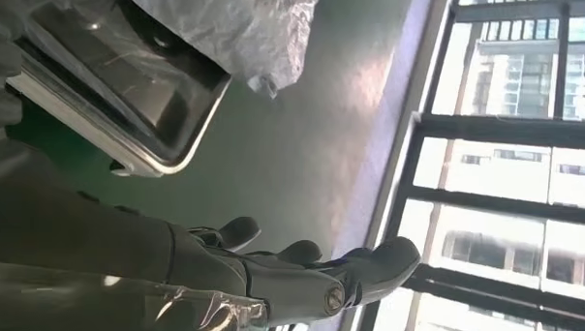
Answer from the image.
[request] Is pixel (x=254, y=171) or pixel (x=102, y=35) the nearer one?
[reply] pixel (x=102, y=35)
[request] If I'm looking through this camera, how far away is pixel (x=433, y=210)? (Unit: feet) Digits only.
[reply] 7.1
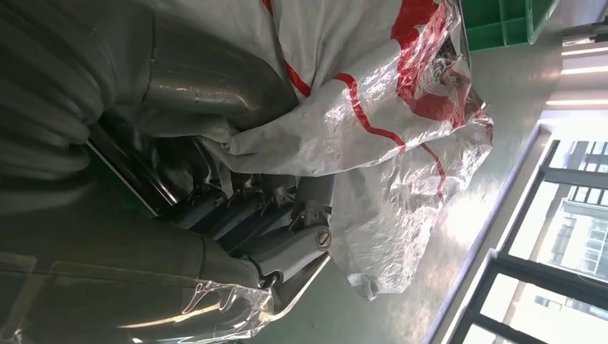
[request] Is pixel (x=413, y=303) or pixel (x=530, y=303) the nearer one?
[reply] pixel (x=413, y=303)
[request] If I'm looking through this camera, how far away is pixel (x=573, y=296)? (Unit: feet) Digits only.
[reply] 5.6
